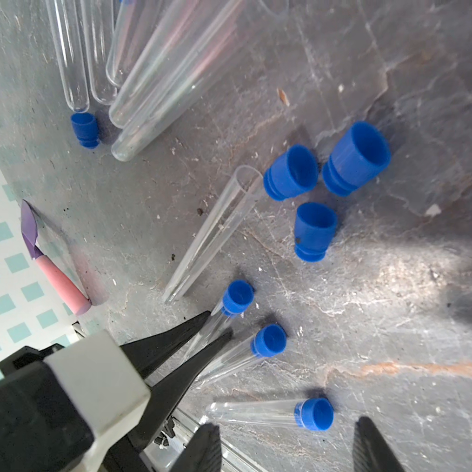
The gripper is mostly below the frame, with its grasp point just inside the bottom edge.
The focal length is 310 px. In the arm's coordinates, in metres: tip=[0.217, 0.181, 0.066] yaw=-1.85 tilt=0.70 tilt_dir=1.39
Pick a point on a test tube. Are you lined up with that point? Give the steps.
Test tube: at (242, 192)
Where the gripper would land if lowered straight down: (375, 338)
Gap right in the image: about -0.076 m
Gap up in the image: about 0.045 m
Image right, in the arm's axes = (cos(yaw), sin(yaw)) = (cos(-1.85), sin(-1.85)) = (-0.276, -0.961)
Image up, in the arm's axes = (-sin(yaw), cos(yaw)) = (0.961, -0.276)
Move = gap right * image right + gap up * image up = -0.076 * (-0.276, -0.961) + 0.045 * (0.961, -0.276) = (0.064, 0.061) m
Goal = tip + move = (0.217, 0.181) + (0.064, 0.061) = (0.281, 0.242) m
Length of the move = sqrt(0.064^2 + 0.061^2) = 0.088 m
Lined up (within 0.02 m)? 0.088 >= 0.02, so no
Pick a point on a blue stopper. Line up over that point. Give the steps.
Blue stopper: at (360, 156)
Where the gripper would land if lowered straight down: (375, 338)
Gap right in the image: about -0.007 m
Gap up in the image: about 0.073 m
Image right, in the arm's axes = (cos(yaw), sin(yaw)) = (cos(-1.85), sin(-1.85)) = (-0.276, -0.961)
Image up, in the arm's axes = (-sin(yaw), cos(yaw)) = (0.961, -0.276)
Move = gap right * image right + gap up * image up = -0.007 * (-0.276, -0.961) + 0.073 * (0.961, -0.276) = (0.072, -0.013) m
Goal = tip + move = (0.217, 0.181) + (0.072, -0.013) = (0.289, 0.168) m
Length of the move = sqrt(0.072^2 + (-0.013)^2) = 0.073 m
Lined up to begin with (within 0.02 m)? 0.073 >= 0.02, so no
